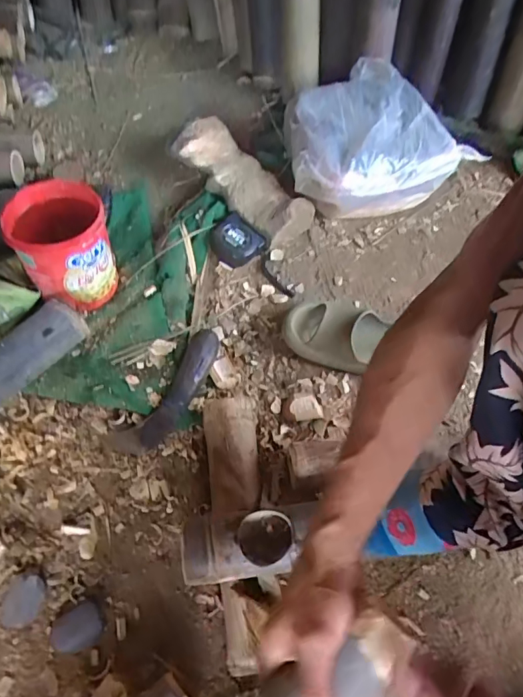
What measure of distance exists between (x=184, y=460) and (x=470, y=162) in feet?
2.811

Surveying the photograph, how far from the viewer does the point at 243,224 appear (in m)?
0.852

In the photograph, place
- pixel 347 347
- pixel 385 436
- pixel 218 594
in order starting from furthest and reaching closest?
pixel 347 347, pixel 218 594, pixel 385 436

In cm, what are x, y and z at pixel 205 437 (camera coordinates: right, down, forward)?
(-7.8, 12.4, 67.6)

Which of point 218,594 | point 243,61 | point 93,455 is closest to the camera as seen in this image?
point 218,594

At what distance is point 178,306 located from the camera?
0.787 meters

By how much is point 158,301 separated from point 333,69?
701mm

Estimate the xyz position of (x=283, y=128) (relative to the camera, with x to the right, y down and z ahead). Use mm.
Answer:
(46, -472, 1019)

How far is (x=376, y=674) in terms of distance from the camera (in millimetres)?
329

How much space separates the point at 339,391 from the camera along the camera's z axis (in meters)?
0.741

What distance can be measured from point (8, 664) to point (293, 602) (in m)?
0.401

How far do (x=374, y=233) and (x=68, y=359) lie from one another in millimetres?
595

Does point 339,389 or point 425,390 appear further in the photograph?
point 339,389

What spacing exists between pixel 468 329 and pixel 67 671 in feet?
1.851

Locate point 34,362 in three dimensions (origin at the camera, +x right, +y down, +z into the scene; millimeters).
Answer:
(-321, 19, 677)

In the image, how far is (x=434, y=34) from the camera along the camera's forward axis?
1.022 m

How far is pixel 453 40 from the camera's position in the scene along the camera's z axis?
1.049 m

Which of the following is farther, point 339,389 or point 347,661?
point 339,389

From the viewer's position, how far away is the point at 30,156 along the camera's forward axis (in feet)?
2.921

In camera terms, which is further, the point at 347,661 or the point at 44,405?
the point at 44,405

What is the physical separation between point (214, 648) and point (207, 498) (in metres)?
0.169

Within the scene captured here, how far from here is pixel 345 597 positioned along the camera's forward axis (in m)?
0.340

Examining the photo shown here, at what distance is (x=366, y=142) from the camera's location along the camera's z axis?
2.801ft
